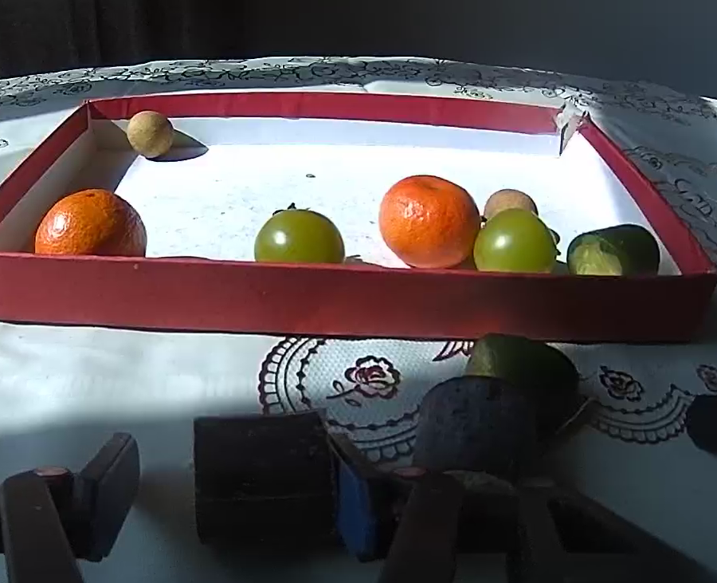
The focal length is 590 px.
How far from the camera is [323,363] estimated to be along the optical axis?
0.210 meters

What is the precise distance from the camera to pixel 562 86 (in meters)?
0.580

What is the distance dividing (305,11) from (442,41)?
0.996 feet

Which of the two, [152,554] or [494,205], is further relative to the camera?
[494,205]

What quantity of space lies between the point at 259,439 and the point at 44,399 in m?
0.092

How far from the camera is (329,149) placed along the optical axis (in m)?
0.355

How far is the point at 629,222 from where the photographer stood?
295 millimetres

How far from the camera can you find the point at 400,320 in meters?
0.214

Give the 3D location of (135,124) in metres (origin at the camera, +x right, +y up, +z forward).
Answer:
(-0.128, 0.100, 0.322)

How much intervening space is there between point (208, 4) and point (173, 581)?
1.240 m

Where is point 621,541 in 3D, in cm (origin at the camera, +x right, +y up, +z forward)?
(4.3, -3.8, 8.1)

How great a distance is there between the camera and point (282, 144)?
0.357 metres

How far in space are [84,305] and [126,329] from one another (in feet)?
0.061

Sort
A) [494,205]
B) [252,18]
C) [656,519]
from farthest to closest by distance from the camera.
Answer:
[252,18] → [494,205] → [656,519]

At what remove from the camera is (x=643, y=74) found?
1195mm

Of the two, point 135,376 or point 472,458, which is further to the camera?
point 135,376

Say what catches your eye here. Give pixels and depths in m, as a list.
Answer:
- red tray (328, 299): 0.206 m
- green avocado (527, 360): 0.178 m

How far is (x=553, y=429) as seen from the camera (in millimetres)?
178
